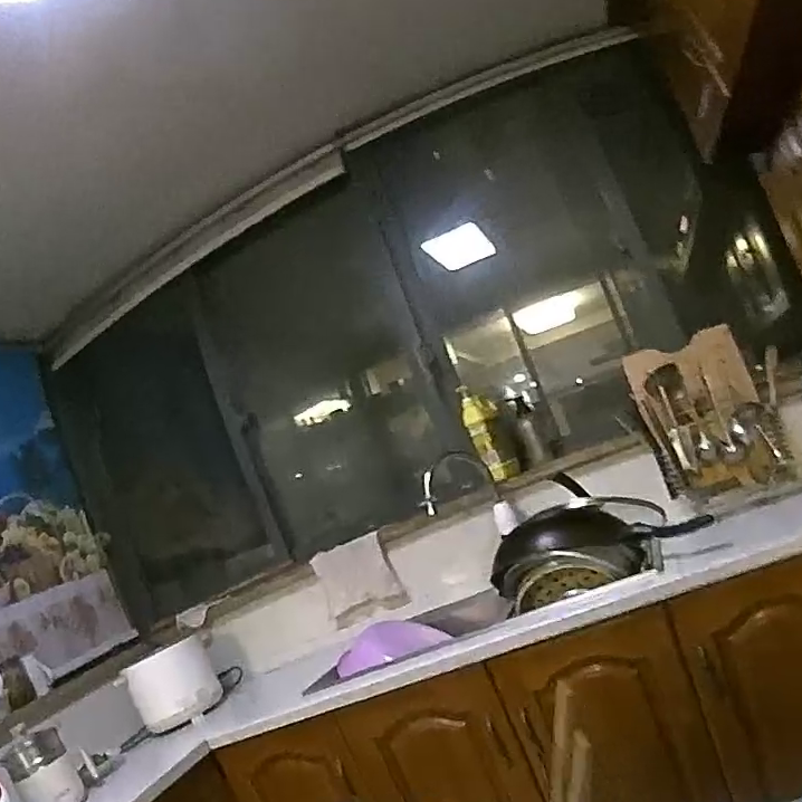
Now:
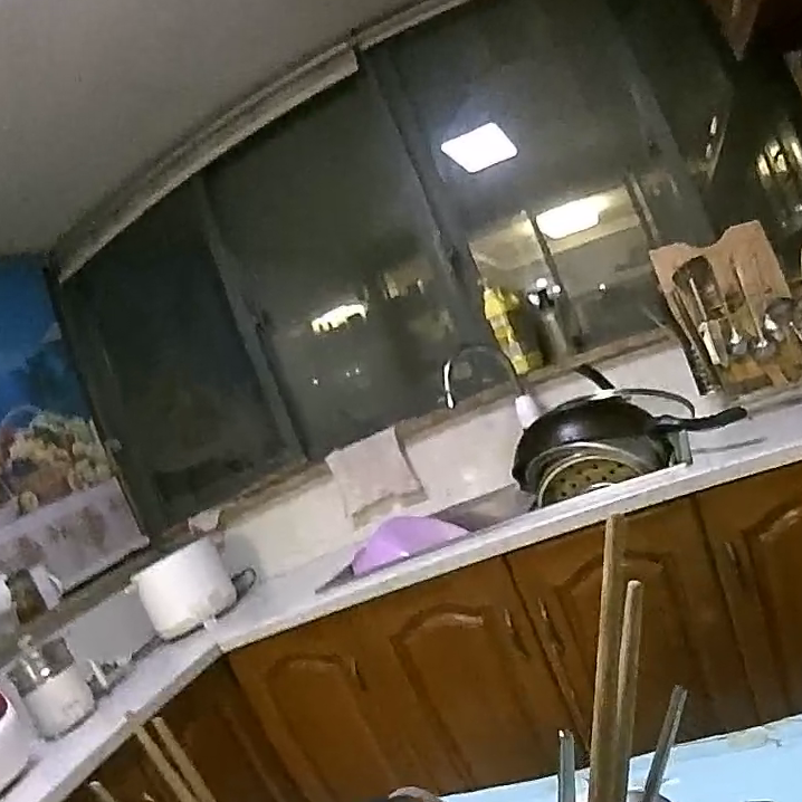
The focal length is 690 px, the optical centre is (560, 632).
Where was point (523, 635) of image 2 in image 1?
[504, 739]
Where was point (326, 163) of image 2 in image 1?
[312, 265]
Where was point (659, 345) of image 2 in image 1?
[631, 451]
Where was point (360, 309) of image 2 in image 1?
[342, 405]
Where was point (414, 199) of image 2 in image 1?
[395, 300]
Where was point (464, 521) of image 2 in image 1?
[445, 625]
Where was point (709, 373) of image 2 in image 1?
[680, 478]
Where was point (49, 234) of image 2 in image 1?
[43, 321]
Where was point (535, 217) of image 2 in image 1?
[512, 314]
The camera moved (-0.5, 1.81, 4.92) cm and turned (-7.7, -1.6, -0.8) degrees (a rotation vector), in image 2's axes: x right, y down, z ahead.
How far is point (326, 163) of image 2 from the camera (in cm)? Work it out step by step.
Same point in image 1: (312, 265)
Lens distortion: too large to triangulate
Estimated depth ≈ 159.9 cm
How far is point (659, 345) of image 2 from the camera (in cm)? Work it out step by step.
Same point in image 1: (631, 451)
Lens distortion: too large to triangulate
Estimated depth ≈ 152.6 cm
